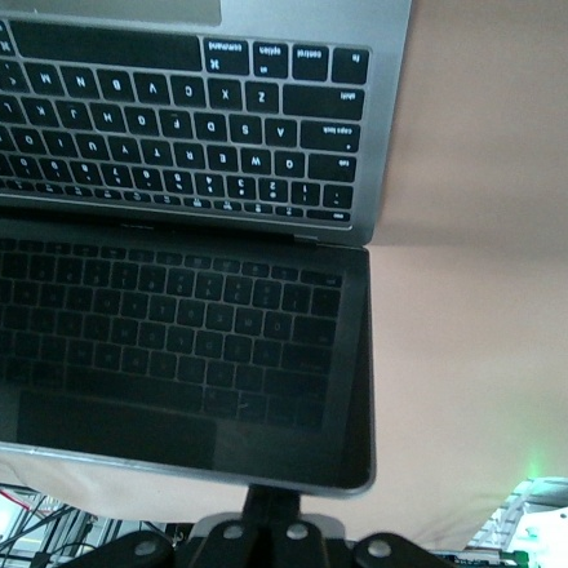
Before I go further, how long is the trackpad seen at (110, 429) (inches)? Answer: Roughly 3.2 in
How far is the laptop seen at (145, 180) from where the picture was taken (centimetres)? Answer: Roughly 29.4 cm
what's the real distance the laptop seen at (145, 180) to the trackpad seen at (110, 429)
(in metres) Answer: Roughly 0.158 m
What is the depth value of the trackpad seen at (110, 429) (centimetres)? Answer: Roughly 19.9 cm
